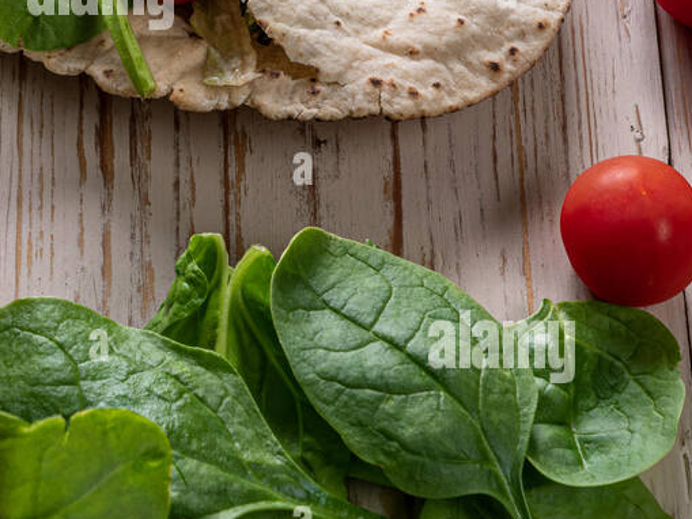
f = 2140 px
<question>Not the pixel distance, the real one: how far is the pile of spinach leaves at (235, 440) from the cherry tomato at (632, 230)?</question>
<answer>~9.5 centimetres</answer>
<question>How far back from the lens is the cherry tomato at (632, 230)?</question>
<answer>~44.4 centimetres</answer>
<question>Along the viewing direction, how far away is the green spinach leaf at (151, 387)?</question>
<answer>~42.4 centimetres</answer>
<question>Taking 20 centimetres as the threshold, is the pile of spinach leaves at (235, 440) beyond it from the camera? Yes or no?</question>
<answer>Yes</answer>
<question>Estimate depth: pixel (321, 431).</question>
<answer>~43.5 centimetres</answer>
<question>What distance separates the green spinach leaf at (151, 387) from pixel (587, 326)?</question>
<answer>~9.4 centimetres</answer>
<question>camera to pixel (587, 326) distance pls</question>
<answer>~44.4 centimetres</answer>
